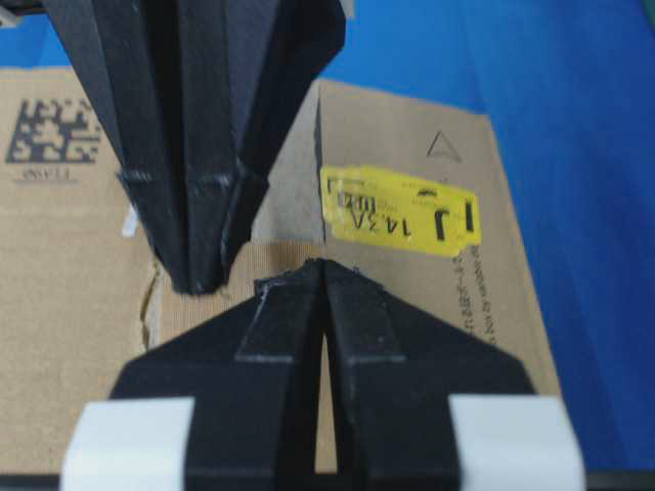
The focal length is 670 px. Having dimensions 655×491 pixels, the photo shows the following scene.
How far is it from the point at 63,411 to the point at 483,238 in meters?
0.149

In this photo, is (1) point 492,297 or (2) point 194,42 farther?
(1) point 492,297

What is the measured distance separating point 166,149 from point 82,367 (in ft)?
0.237

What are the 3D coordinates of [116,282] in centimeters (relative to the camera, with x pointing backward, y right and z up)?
(-20.0, -6.2, -0.8)

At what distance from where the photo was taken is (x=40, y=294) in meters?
0.196

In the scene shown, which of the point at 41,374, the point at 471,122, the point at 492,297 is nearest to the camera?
the point at 41,374

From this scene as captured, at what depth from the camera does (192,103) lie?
143 millimetres

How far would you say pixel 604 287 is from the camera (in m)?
0.378

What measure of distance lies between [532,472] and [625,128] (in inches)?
17.40

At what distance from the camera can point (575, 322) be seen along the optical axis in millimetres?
361

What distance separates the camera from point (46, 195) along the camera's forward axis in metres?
0.216

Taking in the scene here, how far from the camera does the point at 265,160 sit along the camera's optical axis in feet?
0.505

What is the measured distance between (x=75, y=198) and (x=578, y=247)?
29.1cm

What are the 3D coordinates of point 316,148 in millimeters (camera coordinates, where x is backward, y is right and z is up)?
(-244, -2, 39)

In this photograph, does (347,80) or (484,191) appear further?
(347,80)

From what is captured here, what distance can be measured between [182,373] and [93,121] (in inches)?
6.57

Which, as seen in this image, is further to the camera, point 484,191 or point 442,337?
point 484,191

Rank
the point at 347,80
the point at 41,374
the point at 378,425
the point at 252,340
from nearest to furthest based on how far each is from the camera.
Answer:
the point at 378,425 < the point at 252,340 < the point at 41,374 < the point at 347,80

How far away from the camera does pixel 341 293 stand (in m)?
0.135

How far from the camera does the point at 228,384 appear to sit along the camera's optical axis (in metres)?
0.091

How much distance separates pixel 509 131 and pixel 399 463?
39.5 centimetres

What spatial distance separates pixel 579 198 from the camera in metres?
0.416

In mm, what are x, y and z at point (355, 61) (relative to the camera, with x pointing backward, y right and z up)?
(-453, 22, 132)
